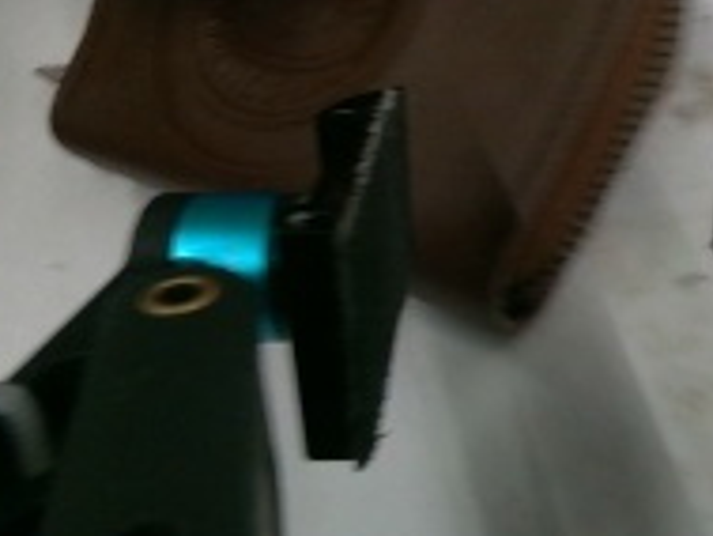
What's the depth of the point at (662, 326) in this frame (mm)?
About 123 mm.
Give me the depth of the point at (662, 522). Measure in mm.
About 111 mm.
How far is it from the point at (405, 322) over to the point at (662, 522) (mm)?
About 52 mm.
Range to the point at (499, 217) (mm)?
About 115 mm.
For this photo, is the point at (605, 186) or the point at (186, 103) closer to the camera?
The point at (605, 186).
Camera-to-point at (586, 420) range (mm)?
About 121 mm.
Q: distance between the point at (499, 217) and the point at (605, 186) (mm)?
About 16 mm.
